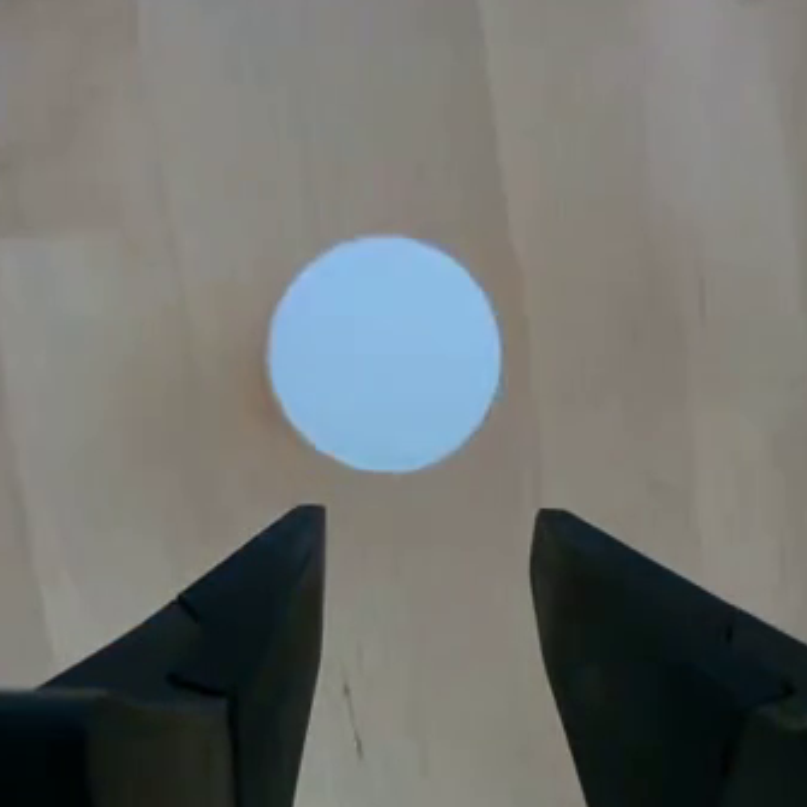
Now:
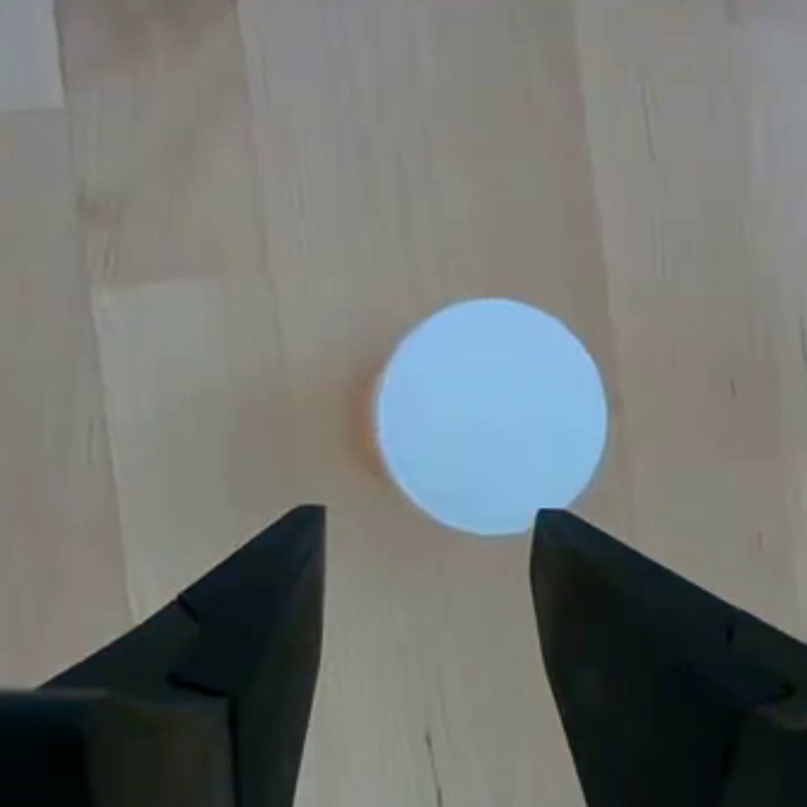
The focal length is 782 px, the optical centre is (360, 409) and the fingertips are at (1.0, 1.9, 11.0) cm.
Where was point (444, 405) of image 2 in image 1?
[331, 340]
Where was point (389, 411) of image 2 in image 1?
[280, 350]
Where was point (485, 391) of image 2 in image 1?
[372, 325]
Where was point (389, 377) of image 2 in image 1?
[281, 315]
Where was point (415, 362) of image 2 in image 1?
[308, 300]
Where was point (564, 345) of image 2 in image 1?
[456, 280]
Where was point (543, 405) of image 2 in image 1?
[430, 338]
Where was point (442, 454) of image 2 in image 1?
[330, 389]
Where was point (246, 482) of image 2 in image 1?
[149, 442]
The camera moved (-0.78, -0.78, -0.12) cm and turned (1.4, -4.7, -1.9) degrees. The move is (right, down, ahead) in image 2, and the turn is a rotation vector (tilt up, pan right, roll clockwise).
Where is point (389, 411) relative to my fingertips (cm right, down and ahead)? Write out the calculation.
Same point in image 1: (280, 350)
Lens distortion: small
Without the rotation = (280, 350) rotated by (-1.4, 4.7, 1.9) degrees = (346, 368)
Disparity in x = 346 - 389 = -43 px
Pixels from centre = 346 - 360 = -14 px
Depth = (focal length × move right - pixels from centre × move ahead) / disparity = (782 × (-0.78) - (-14) × (-0.12)) / (-43) = (-609.96 - 1.68) / (-43) = -611.64 / (-43) = 14.2 cm
Right of the camera = (x - centre x) × depth / focal length = (389 - 360) × 14.2 / 782 = 0.5 cm
Down from the camera = (y - centre y) × depth / focal length = (411 - 409) × 14.2 / 782 = 0.0 cm
Offset = (right, down, depth) - fingertips = (0.5, 0.0, 14.2) - (1.0, 1.9, 11.0) = (-0.5, -1.9, 3.2) cm
Between the fingers? no
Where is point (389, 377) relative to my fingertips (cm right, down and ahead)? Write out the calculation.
Same point in image 1: (281, 315)
Lens distortion: small
Without the rotation = (281, 315) rotated by (-1.4, 4.7, 1.9) degrees = (348, 333)
Disparity in y = 333 - 377 = -44 px
Pixels from centre = 333 - 409 = -76 px
Depth = (focal length × move down - pixels from centre × move ahead) / disparity = (782 × (-0.78) - (-76) × (-0.12)) / (-44) = (-609.96 - 9.12) / (-44) = -619.08 / (-44) = 14.1 cm
Right of the camera = (x - centre x) × depth / focal length = (389 - 360) × 14.1 / 782 = 0.5 cm
Down from the camera = (y - centre y) × depth / focal length = (377 - 409) × 14.1 / 782 = -0.6 cm
Offset = (right, down, depth) - fingertips = (0.5, -0.6, 14.1) - (1.0, 1.9, 11.0) = (-0.5, -2.5, 3.1) cm
Between the fingers? no
